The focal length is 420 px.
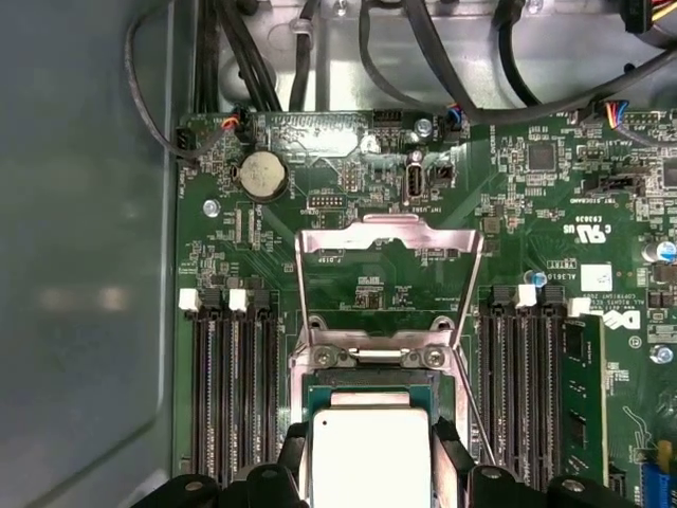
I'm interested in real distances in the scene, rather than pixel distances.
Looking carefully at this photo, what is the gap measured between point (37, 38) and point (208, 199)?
0.087 metres

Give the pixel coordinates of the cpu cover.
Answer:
[318,243]

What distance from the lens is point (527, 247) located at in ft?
0.596

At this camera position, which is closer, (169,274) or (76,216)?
(76,216)

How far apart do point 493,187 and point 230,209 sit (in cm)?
11.7

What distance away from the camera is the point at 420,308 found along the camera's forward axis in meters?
0.182

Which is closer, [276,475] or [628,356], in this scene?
[276,475]

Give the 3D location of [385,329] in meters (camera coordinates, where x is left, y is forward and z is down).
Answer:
(-0.021, 0.182, 0.030)

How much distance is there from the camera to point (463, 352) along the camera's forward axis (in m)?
0.180

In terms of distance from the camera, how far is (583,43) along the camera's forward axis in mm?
199

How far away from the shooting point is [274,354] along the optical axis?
0.182 meters

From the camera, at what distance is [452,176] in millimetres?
178

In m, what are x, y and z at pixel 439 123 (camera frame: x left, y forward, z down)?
(-0.046, 0.186, -0.061)

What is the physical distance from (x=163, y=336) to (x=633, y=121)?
0.225 metres

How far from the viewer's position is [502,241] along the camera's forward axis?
182mm

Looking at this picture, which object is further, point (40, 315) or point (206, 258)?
point (206, 258)

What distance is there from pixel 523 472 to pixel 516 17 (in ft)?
0.671

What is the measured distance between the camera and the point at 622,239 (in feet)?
0.591
